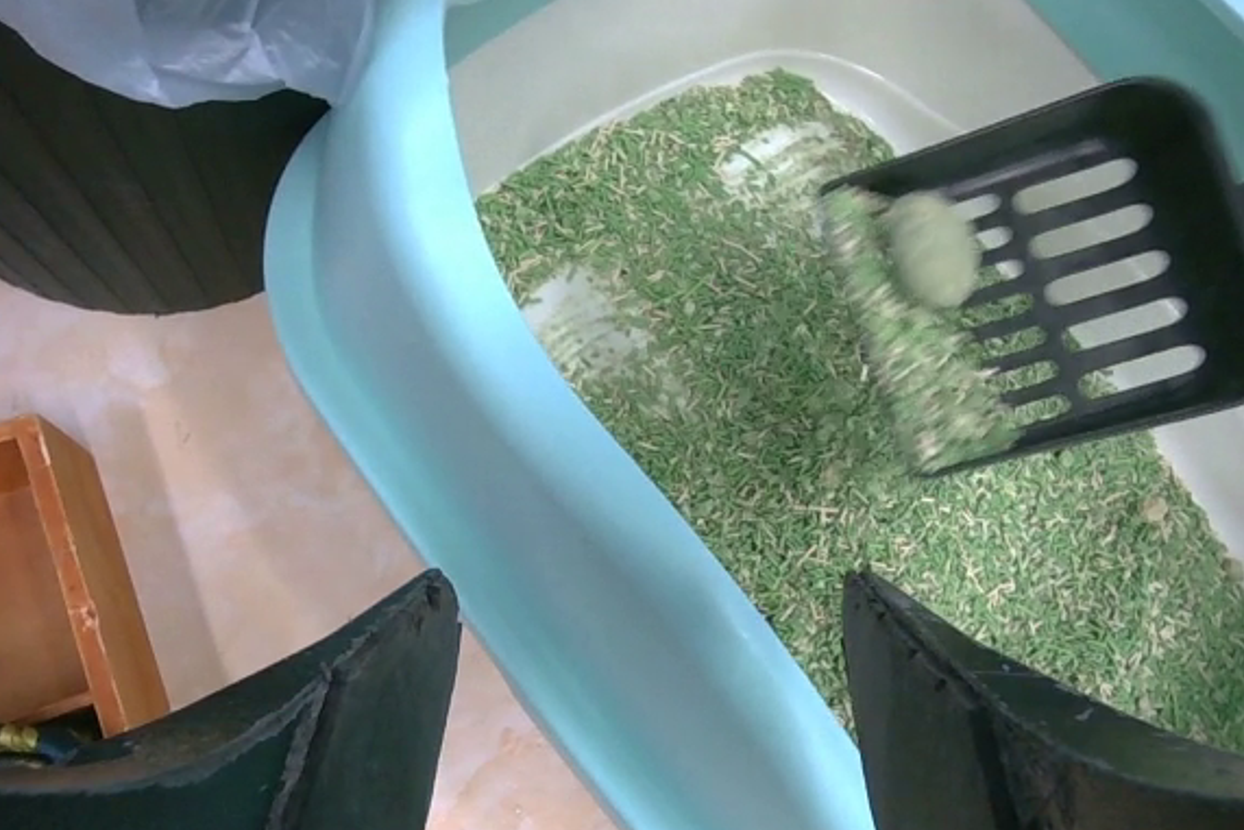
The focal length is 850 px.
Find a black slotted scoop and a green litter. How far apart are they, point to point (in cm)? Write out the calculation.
Black slotted scoop: pixel (1125, 310), depth ≈ 26.6 cm
Green litter: pixel (669, 275), depth ≈ 36.7 cm
Offset in the image plane ≈ 14.5 cm
Depth offset = 36.7 − 26.6 = 10.1 cm
Distance = √(offset in the image plane² + depth offset²) = √(14.5² + 10.1²) = 17.7 cm
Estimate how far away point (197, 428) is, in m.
0.31
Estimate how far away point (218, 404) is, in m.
0.32
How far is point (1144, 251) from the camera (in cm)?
25.4
